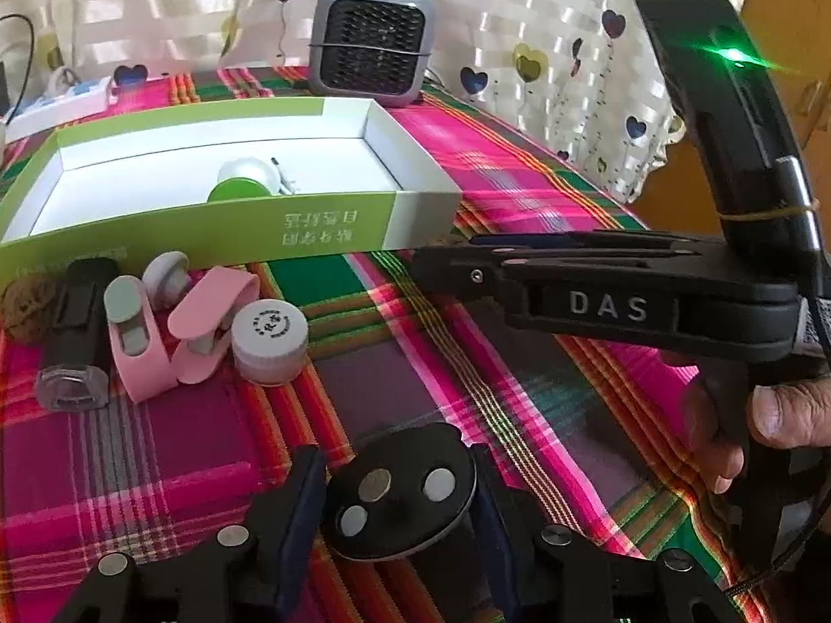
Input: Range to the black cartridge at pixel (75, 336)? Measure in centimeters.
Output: 11.5 centimeters
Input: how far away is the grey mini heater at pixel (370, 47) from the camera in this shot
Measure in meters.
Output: 0.321 meters
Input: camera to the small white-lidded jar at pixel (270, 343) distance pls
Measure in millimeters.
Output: 133 millimeters
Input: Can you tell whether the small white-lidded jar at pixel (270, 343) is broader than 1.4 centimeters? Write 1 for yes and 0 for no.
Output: 1
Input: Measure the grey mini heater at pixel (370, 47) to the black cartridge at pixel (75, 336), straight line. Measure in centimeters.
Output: 36.2 centimeters
